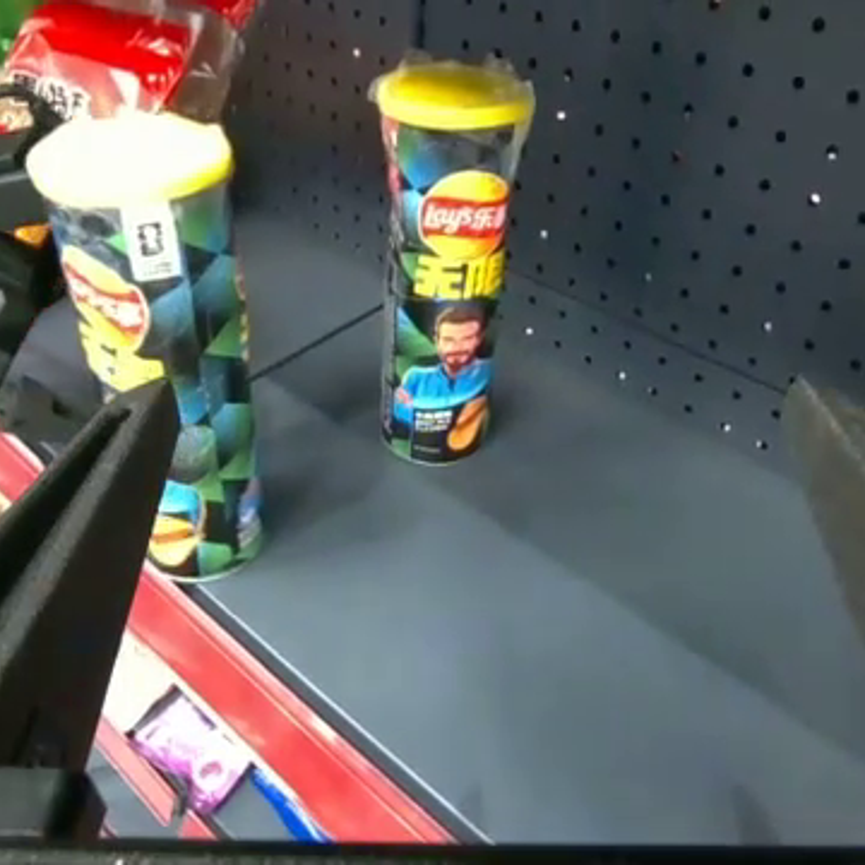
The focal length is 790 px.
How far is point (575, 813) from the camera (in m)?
0.32
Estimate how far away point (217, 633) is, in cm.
37.8
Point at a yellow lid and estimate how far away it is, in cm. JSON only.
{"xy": [452, 97], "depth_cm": 33.2}
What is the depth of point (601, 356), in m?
0.53
